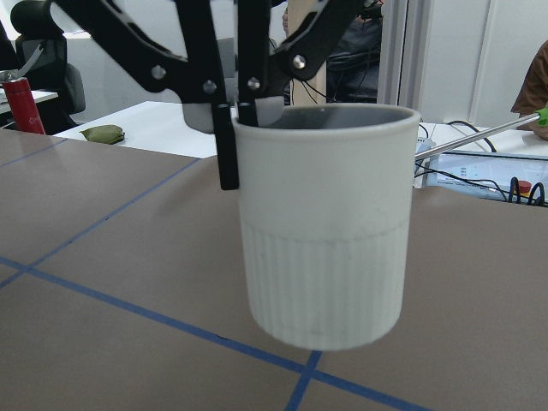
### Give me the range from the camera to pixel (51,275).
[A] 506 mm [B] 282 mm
[A] 506 mm

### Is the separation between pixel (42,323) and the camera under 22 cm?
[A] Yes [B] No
[B] No

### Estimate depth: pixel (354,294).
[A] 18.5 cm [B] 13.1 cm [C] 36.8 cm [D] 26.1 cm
[A] 18.5 cm

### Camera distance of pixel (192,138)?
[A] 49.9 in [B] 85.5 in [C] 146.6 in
[A] 49.9 in

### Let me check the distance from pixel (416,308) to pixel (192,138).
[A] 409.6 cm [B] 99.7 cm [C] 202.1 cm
[B] 99.7 cm

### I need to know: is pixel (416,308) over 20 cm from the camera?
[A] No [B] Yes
[B] Yes

